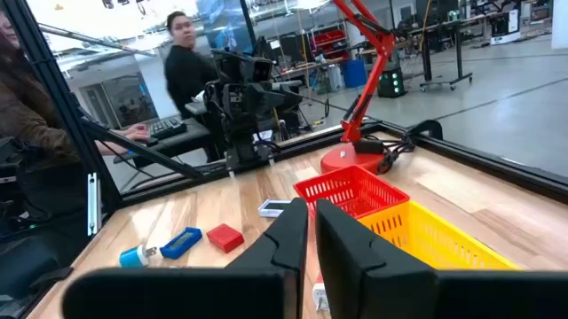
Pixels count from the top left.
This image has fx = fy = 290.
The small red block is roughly thirty-seven millimetres across.
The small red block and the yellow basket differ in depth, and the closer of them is the yellow basket.
